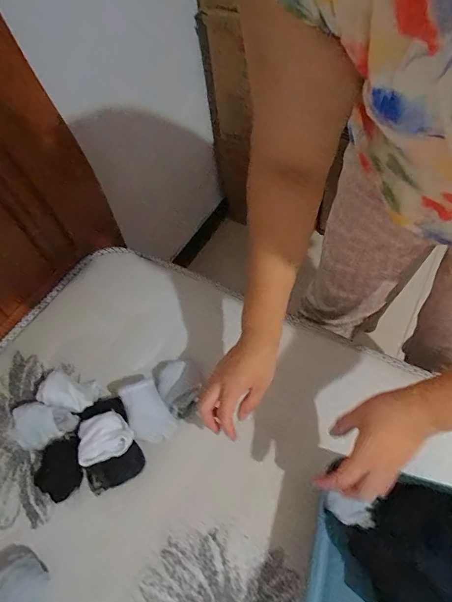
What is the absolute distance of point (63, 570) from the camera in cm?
49.5

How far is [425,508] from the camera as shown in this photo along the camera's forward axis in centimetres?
47.6

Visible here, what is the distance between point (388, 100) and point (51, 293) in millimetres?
705

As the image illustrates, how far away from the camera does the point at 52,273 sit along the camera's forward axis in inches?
30.40

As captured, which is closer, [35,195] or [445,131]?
[445,131]

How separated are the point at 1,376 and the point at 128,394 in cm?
26.6

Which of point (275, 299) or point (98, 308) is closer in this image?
point (275, 299)

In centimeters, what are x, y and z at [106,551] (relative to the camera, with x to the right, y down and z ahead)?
(-16.1, 33.6, 50.8)

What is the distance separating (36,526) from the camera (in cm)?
53.8

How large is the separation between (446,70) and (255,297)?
0.993 feet

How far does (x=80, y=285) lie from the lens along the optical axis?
78.5 centimetres

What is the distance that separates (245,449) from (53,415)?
29.6 cm

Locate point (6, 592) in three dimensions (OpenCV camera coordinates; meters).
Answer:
(-0.274, 0.364, 0.471)

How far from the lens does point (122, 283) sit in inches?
31.09

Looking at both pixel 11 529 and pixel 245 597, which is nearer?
pixel 245 597

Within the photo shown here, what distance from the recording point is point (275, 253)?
46.2cm

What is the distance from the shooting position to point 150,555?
0.51 m

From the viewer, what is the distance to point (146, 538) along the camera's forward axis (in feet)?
1.70

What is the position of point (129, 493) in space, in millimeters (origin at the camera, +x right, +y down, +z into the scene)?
(-138, 277, 544)

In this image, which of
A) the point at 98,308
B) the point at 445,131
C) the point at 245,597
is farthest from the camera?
the point at 98,308

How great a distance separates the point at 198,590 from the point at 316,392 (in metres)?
0.31

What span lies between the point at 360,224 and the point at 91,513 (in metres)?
0.58

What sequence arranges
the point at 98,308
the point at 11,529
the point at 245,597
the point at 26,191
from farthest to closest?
the point at 98,308 → the point at 26,191 → the point at 11,529 → the point at 245,597
